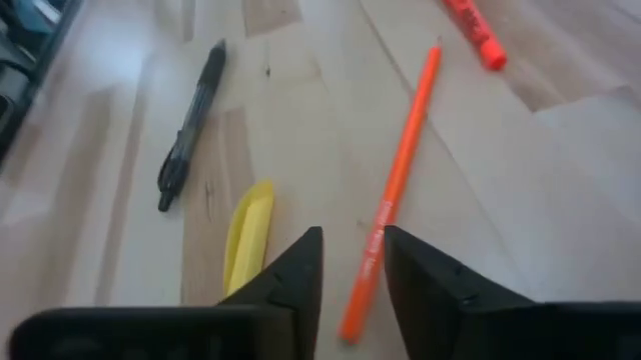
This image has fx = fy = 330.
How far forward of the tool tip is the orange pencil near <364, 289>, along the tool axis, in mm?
6 mm
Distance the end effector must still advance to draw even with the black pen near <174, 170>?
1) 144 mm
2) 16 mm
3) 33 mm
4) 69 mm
4) 69 mm
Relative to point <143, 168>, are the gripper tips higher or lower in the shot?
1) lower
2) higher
1) lower
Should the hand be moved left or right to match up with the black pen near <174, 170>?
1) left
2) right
1) left
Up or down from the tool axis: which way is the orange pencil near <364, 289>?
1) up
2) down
2) down
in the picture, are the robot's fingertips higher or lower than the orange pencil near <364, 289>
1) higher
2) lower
1) higher
